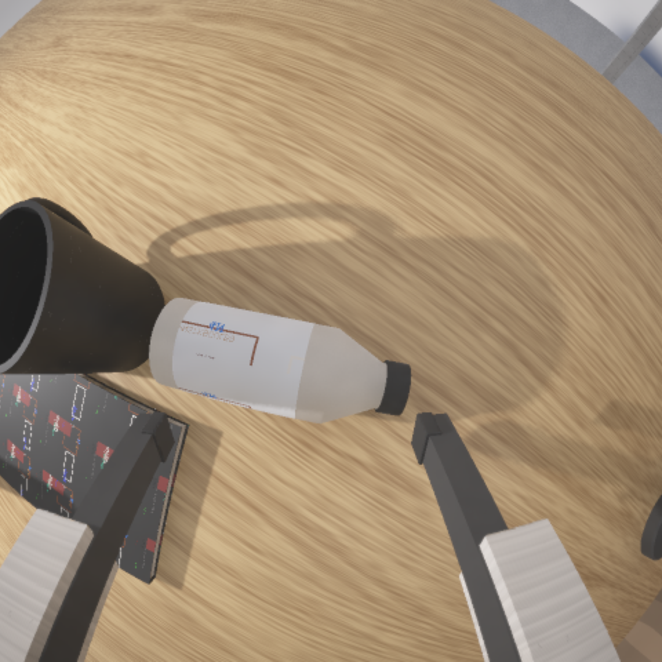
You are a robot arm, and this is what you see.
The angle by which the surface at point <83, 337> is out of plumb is 1°.
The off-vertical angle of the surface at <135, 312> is 1°.
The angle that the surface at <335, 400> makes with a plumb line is 52°.
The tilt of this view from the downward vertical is 6°.
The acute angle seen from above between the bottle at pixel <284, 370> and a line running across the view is 11°.
